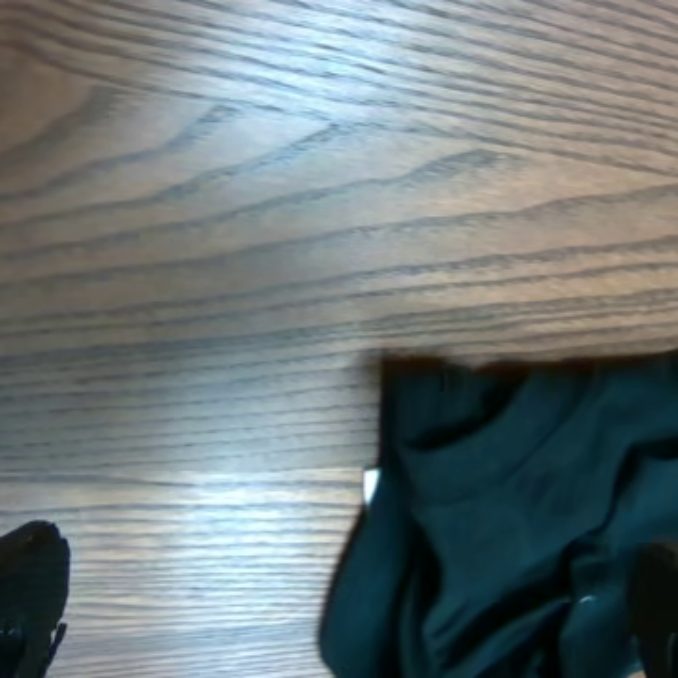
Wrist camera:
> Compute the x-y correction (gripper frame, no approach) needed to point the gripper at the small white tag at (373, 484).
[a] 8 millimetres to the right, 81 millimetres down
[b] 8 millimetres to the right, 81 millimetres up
[a]
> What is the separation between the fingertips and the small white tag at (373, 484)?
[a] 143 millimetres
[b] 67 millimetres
[a]
